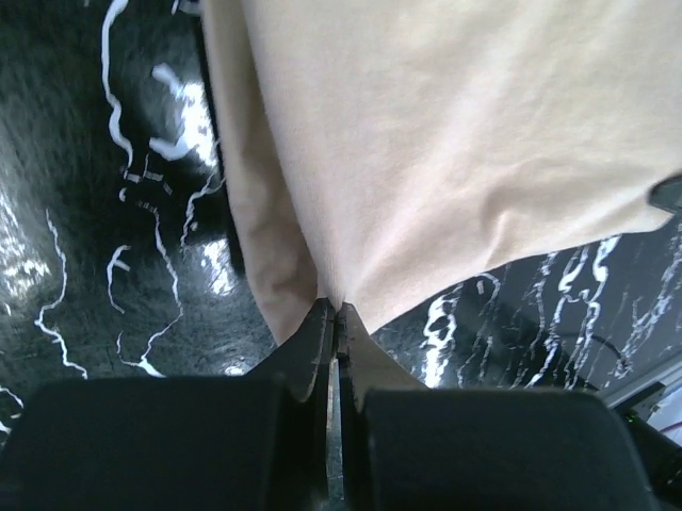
the point at column 283, row 18 behind the point at column 290, row 367 (depth) (centimeters) = 5
the point at column 631, row 221 behind the point at column 182, row 219 (depth) (centimeters) = 8
the point at column 61, row 29 behind the point at column 257, row 449 (depth) (centimeters) = 8
